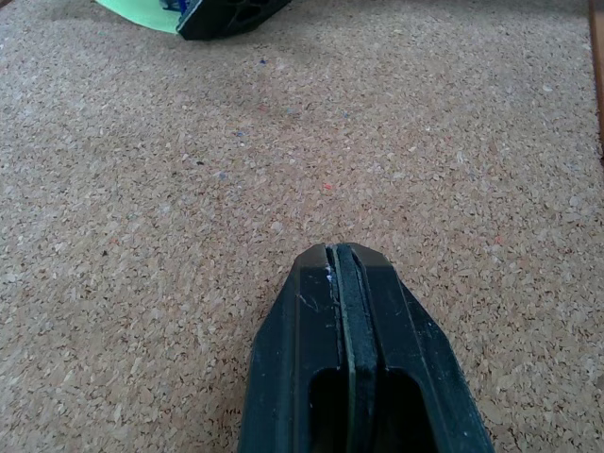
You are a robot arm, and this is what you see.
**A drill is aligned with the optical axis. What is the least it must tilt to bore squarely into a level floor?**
roughly 31 deg

